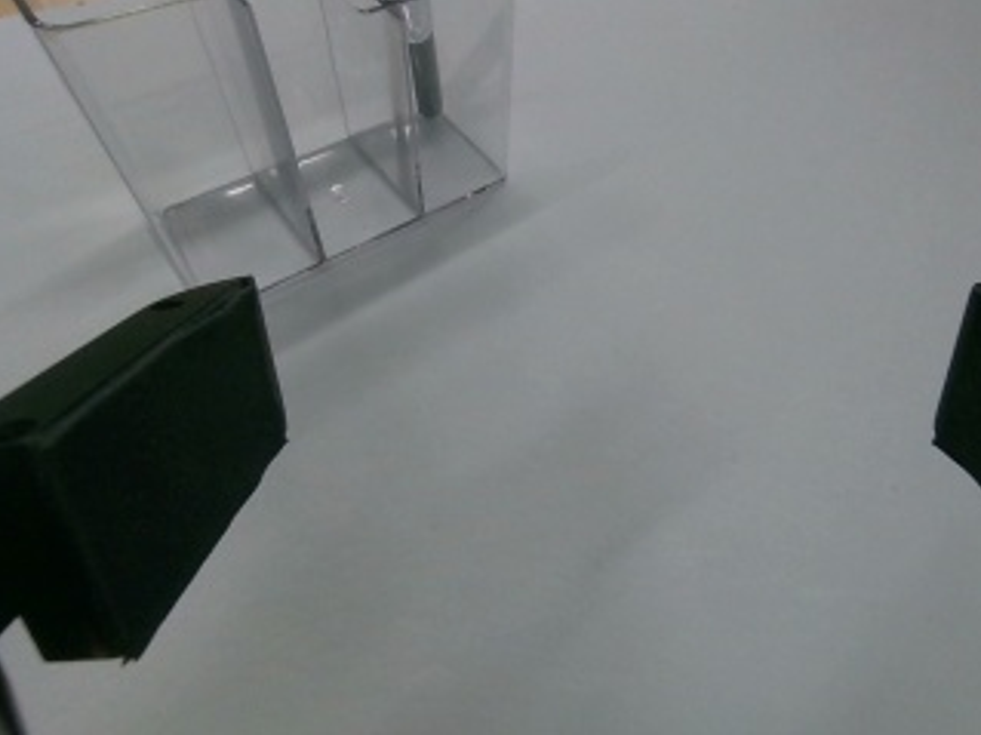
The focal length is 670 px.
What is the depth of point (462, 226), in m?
0.260
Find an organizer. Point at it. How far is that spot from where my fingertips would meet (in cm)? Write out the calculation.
Where the fingertips would meet: pixel (601, 337), depth ~ 10.8 cm
Organizer: pixel (296, 115), depth ~ 19.2 cm
Forward = object depth - fingertip depth = 19.2 - 10.8 = 8.4 cm
Right of the fingertips ~ -8.4 cm
Down from the fingertips ~ -6.8 cm
Straight-line distance = sqrt(forward**2 + right**2 + down**2) = sqrt(8.4**2 + (-8.4)**2 + (-6.8)**2) = 13.7 cm
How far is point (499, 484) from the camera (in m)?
0.203
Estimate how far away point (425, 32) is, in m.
0.198
